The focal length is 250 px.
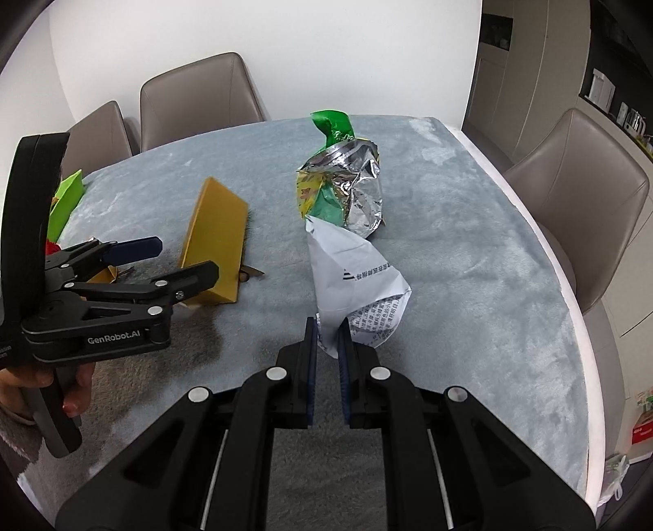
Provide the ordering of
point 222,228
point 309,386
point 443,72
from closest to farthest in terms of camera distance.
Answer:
point 309,386 < point 222,228 < point 443,72

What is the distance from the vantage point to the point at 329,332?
123 mm

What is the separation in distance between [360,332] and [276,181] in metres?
0.19

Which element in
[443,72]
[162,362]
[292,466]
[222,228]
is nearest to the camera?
[292,466]

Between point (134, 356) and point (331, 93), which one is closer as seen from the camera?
point (134, 356)

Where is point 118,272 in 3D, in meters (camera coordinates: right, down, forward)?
(-0.212, 0.009, 0.194)

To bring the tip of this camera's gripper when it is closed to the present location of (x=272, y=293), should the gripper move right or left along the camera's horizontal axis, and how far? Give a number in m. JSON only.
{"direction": "left", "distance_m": 0.039}

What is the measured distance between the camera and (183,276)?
5.08 inches

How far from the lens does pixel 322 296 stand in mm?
119

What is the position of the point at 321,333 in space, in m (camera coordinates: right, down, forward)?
(-0.002, 0.035, 0.124)

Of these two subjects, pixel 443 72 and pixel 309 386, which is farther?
pixel 443 72

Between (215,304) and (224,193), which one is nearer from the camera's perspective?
(215,304)

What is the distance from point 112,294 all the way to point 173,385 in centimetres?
7.9

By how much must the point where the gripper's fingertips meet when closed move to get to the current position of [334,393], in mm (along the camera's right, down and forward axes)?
(4, 40, 6)

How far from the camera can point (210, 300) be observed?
0.17 metres

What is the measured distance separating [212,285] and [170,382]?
0.262 ft

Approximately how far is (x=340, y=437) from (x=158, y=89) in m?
0.98

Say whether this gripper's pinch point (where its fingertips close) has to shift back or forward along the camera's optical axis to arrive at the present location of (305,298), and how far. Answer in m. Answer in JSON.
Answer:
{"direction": "forward", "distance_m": 0.045}

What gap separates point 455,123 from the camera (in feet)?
2.76

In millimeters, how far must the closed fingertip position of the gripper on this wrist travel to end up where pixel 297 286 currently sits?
58

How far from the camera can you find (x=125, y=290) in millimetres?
102

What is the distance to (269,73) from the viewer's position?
0.66 m

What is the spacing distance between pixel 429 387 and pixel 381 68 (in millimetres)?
933

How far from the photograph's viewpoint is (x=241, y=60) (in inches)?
23.45

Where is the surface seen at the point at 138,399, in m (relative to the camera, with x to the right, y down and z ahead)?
(-0.137, 0.100, 0.127)

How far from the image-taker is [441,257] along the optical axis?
18.8 cm

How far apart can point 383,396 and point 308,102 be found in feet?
3.05
